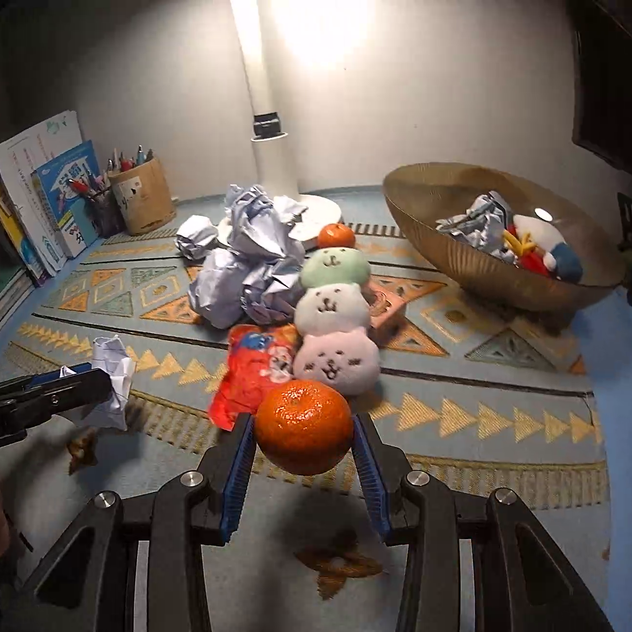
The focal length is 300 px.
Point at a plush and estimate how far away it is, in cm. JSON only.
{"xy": [344, 360], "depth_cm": 17.1}
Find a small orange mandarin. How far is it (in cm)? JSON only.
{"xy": [303, 426], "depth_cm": 10.2}
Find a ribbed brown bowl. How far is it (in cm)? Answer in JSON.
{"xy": [422, 194], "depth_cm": 30.8}
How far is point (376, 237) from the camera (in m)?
0.32
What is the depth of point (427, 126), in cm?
28.4
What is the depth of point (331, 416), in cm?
10.6
